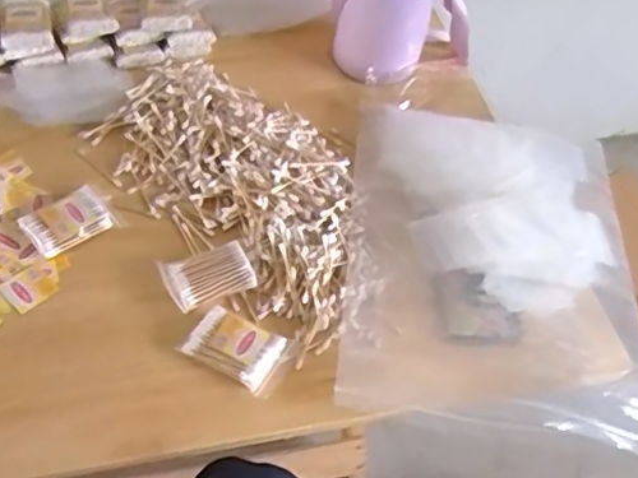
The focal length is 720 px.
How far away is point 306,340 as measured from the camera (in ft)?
2.12

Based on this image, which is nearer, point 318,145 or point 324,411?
point 324,411

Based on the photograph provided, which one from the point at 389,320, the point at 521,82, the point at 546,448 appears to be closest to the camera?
the point at 389,320

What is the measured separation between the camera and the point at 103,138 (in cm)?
77.6

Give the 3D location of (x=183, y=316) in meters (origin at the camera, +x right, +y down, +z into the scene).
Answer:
(-0.125, 0.072, 0.647)

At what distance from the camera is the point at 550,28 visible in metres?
1.50

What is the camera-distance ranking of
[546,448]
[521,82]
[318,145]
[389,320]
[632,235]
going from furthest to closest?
[521,82] > [632,235] > [546,448] > [318,145] > [389,320]

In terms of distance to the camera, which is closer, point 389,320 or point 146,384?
point 146,384

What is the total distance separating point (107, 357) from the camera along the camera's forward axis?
608mm

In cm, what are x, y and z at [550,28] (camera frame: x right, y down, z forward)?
(45.3, -40.9, 150.0)

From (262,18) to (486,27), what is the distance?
0.67m

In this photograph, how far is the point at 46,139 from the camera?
30.22 inches

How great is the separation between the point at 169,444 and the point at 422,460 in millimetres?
638

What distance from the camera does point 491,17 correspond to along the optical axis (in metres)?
1.46

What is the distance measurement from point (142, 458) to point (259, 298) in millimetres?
183

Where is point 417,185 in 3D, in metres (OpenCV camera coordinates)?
(0.099, -0.053, 0.753)

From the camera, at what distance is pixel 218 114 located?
777mm

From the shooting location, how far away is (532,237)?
71.9 cm

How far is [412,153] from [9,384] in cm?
46.0

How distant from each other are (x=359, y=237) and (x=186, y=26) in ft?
1.11

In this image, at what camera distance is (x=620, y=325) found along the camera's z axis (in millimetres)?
712

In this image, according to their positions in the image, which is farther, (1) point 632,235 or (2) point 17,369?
(1) point 632,235

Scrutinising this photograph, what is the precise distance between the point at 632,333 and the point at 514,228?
0.483ft
